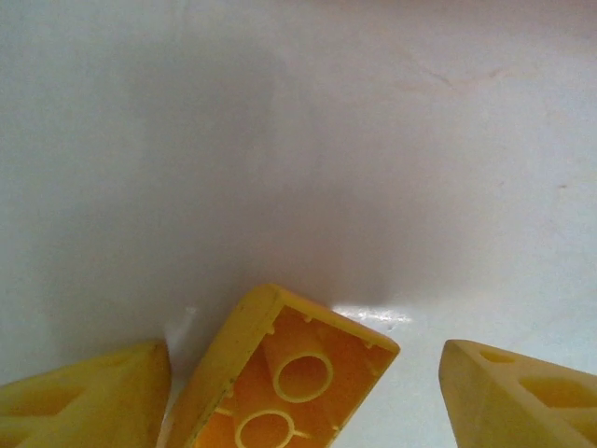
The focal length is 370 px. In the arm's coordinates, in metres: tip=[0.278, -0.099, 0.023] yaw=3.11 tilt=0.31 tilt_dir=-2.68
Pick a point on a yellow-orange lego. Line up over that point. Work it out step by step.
Yellow-orange lego: at (289, 368)
Going straight down, the gripper lands at: (305, 360)
Error right in the image ≈ -0.006 m
Error up in the image ≈ 0.008 m (as if seen from straight overhead; perspective puts the point's pixel below the landing spot)
Image right, in the arm's axes = (cos(yaw), sin(yaw)) = (cos(3.11), sin(3.11)) = (-1.000, 0.032)
Image up, in the arm's axes = (-sin(yaw), cos(yaw)) = (-0.032, -1.000)
Move = error right · image right + error up · image up = -0.006 · (-1.000, 0.032) + 0.008 · (-0.032, -1.000) = (0.006, -0.008) m
Goal = tip + move = (0.278, -0.099) + (0.006, -0.008) = (0.284, -0.107) m
Distance to move = √(0.006² + (-0.008)²) = 0.010 m
Already lined up (within 0.02 m)? 0.010 < 0.02, so yes
